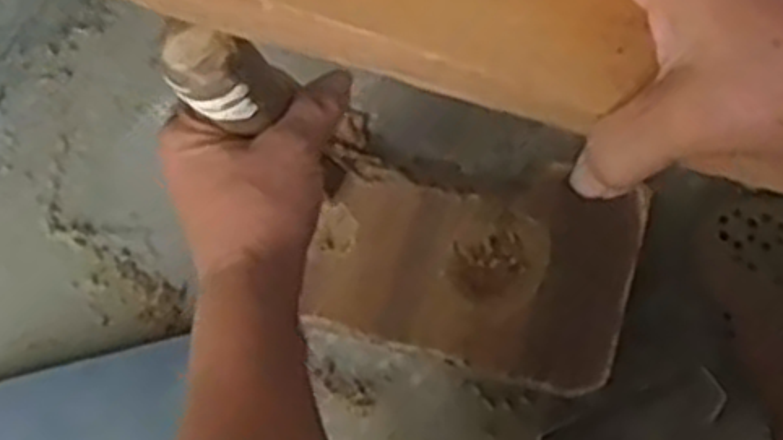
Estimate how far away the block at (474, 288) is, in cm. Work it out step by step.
Edges: (315, 228), (628, 299)
Real span ≈ 18.1 cm
Apparent span = sqrt((628 - 315)^2 + (299 - 228)^2) = 321 px
Focal length ≈ 1110 px
Depth = focal length * real span / apparent span = 1110 * 18.1 / 321 = 62.6 cm
